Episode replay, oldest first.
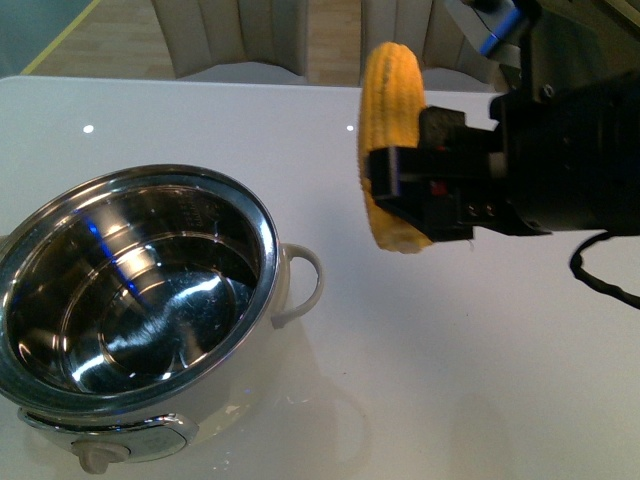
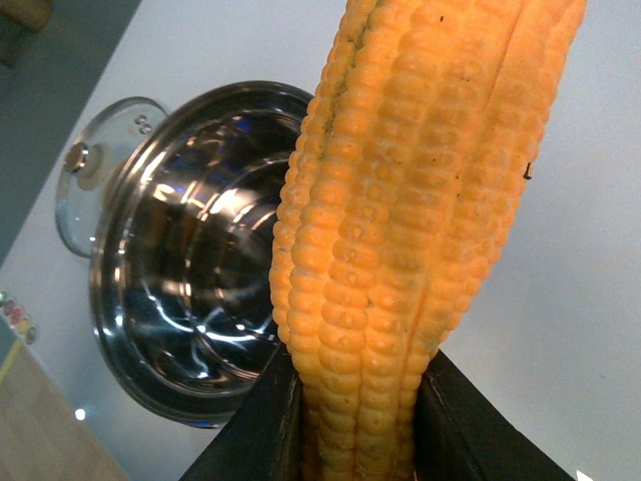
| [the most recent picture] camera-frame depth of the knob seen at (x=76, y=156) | 525 mm |
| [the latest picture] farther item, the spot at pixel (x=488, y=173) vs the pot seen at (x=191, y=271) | The pot seen at (x=191, y=271) |
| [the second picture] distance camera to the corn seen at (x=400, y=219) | 69 mm |
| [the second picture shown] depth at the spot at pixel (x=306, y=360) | 75 mm |
